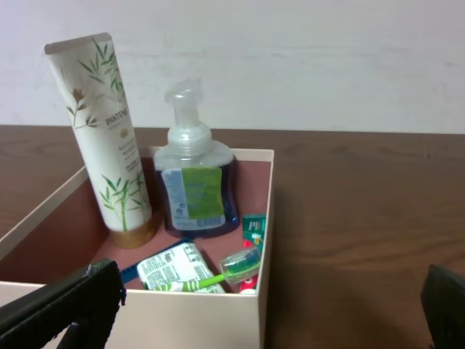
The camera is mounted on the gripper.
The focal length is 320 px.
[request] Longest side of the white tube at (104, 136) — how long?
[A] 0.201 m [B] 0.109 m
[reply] [A]
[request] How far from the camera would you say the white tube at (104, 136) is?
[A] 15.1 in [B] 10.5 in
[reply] [B]
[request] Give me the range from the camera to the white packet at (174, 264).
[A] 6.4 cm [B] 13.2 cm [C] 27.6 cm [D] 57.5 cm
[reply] [C]
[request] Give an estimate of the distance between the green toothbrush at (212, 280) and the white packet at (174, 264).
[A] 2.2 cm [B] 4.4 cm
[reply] [B]
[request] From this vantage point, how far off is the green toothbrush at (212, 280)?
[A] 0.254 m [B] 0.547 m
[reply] [A]
